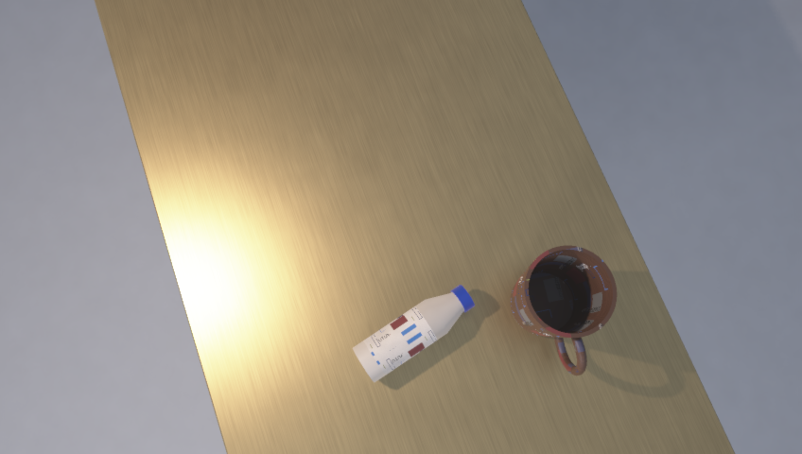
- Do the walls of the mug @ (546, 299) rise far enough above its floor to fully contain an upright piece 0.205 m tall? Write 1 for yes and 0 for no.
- 0
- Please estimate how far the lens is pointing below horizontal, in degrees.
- around 77 degrees
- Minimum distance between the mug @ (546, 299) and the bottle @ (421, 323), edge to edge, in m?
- around 0.043 m
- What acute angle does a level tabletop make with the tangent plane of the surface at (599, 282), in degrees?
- around 87 degrees
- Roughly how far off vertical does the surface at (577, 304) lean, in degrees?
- around 5 degrees
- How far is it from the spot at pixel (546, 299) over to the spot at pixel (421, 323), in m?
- around 0.159 m
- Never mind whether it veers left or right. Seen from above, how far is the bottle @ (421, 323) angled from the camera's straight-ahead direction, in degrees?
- around 57 degrees
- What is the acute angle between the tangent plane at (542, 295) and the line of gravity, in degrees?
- around 90 degrees
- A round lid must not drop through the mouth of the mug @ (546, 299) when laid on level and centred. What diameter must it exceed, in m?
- around 0.084 m
